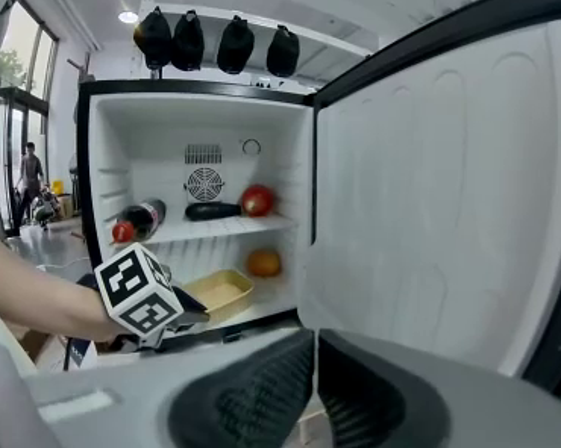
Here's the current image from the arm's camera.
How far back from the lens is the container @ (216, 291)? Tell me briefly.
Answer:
Its depth is about 54 cm.
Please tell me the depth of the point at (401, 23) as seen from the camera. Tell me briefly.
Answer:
Maybe 181 cm.
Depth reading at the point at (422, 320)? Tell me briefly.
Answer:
Estimated at 20 cm.
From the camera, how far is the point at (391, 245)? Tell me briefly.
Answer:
Close to 24 cm.
